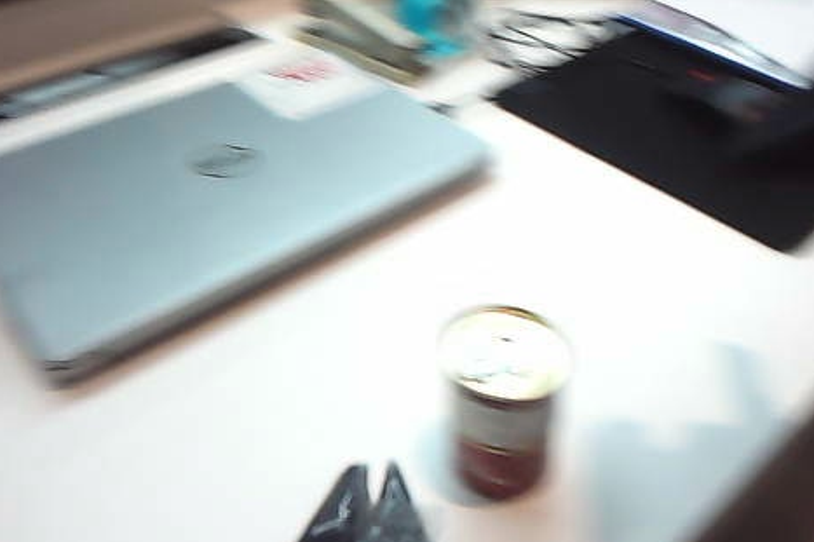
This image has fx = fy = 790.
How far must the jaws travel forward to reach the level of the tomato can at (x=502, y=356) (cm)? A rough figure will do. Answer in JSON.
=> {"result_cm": 20}
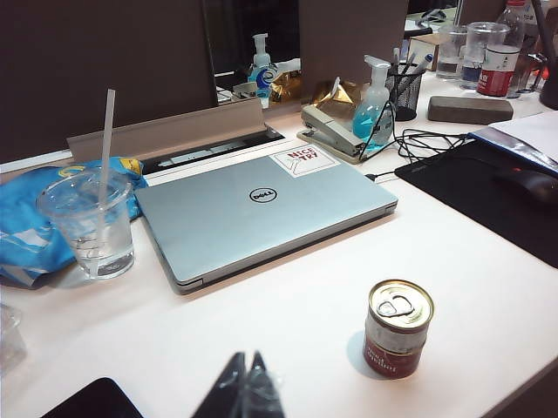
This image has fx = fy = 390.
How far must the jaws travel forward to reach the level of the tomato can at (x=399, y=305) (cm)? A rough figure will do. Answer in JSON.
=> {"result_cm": 19}
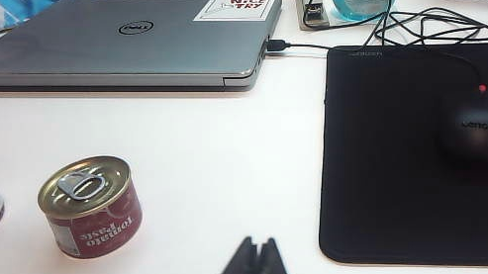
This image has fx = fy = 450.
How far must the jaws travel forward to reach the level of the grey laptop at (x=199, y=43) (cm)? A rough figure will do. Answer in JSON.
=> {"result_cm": 38}
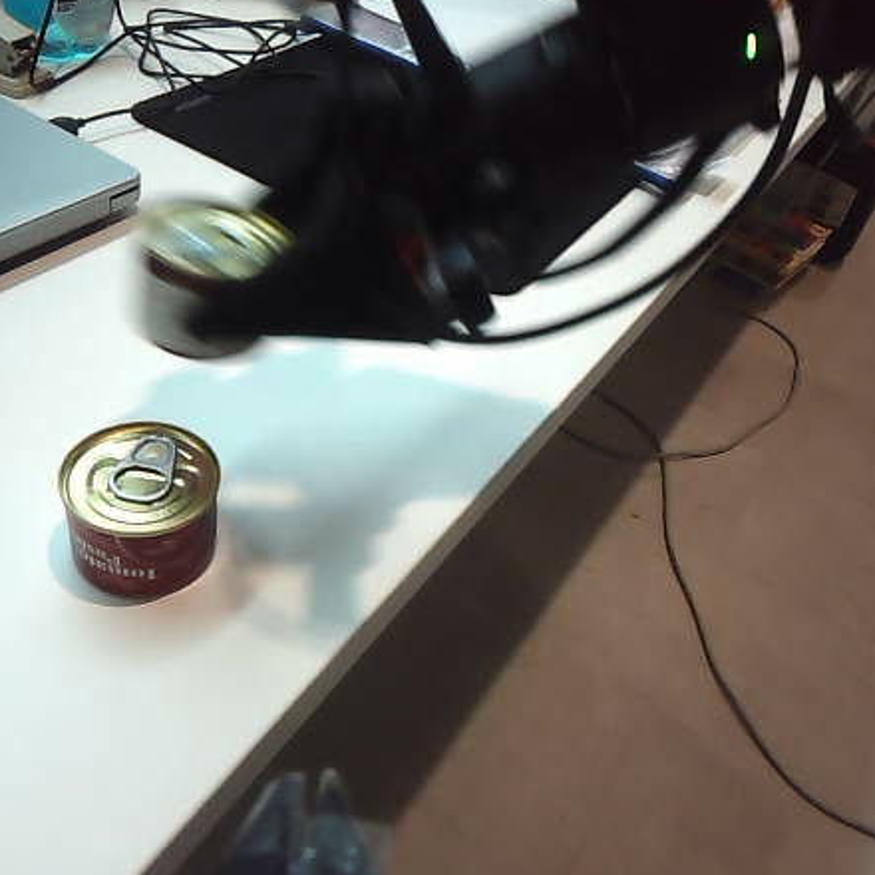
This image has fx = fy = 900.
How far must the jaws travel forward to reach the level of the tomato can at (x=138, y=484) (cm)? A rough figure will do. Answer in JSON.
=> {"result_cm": 20}
